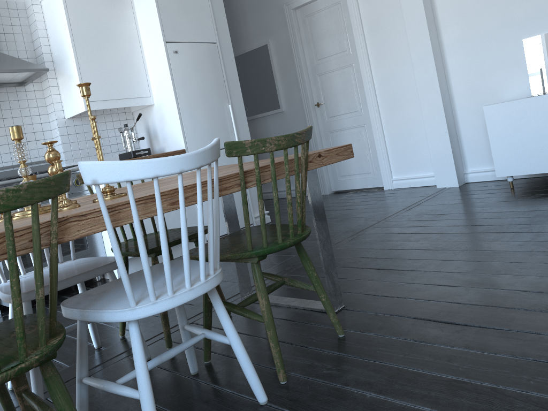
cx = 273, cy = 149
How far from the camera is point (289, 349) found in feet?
5.93

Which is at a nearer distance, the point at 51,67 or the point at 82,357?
the point at 82,357

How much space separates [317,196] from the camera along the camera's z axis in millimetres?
2098

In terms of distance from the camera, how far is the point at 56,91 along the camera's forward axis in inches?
158

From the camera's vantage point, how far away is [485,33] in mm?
4398

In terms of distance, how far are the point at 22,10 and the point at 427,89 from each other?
149 inches

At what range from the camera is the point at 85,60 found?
384cm

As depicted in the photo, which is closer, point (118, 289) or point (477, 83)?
point (118, 289)

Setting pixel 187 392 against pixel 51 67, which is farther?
pixel 51 67

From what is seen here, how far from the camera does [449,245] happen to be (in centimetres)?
274

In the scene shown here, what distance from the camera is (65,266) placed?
204cm

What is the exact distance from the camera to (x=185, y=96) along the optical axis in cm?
411

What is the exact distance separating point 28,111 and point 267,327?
3.26 metres

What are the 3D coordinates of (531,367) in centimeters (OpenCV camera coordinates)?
(75, 64, 138)

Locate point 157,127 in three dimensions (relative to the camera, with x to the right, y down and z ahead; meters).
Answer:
(-1.06, -0.20, 4.28)

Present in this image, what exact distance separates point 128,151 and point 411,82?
2.94 metres

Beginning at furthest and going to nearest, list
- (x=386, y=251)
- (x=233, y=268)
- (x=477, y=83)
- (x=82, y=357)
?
(x=477, y=83) > (x=233, y=268) > (x=386, y=251) > (x=82, y=357)

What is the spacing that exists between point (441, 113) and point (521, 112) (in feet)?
2.91

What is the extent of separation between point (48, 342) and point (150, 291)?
0.85 feet

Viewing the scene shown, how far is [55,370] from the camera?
3.69ft

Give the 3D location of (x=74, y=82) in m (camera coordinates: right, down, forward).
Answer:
(-1.63, -0.54, 3.84)

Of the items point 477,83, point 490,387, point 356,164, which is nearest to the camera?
point 490,387

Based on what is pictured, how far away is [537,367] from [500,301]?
0.50 meters
